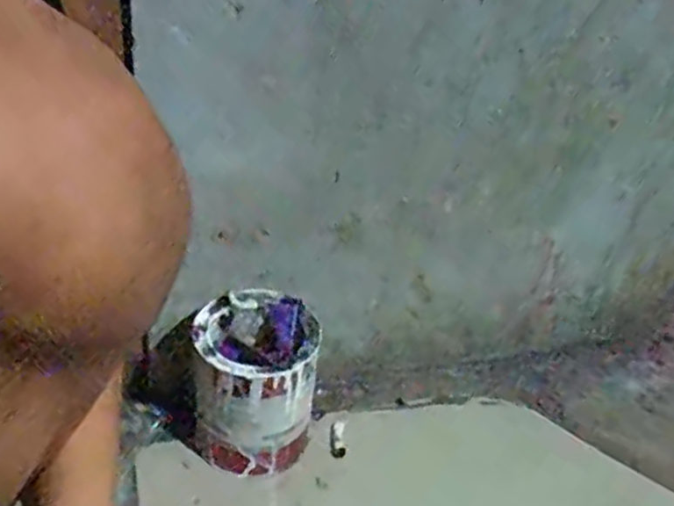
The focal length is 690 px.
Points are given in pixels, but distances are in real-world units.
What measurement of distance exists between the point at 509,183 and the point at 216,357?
1.109ft

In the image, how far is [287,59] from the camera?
0.548 metres

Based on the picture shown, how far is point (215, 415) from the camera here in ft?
1.965

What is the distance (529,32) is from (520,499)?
462 mm

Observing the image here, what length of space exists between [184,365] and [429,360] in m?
0.278

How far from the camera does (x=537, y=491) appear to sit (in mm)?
715

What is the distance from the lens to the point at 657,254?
76.3 centimetres

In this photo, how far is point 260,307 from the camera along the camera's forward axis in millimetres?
639

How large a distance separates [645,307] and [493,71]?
359 mm

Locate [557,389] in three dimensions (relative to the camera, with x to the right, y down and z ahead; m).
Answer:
(0.246, 0.152, 0.768)

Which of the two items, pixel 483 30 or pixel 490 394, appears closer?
pixel 483 30

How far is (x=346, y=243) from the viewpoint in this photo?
2.178 ft

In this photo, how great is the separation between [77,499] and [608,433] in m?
0.594

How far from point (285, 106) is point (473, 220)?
0.236 meters

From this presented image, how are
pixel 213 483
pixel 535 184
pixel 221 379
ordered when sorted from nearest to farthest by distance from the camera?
pixel 221 379, pixel 213 483, pixel 535 184

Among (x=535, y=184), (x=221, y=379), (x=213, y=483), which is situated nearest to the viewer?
(x=221, y=379)

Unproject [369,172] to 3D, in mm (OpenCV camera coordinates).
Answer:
(30, -73, 627)

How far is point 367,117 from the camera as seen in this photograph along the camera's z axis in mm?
595

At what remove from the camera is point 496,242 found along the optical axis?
0.725 meters

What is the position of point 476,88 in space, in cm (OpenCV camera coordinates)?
(12.3, -14.4, 60.5)

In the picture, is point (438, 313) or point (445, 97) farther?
point (438, 313)

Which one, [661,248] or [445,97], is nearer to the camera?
[445,97]

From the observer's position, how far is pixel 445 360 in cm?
75.3
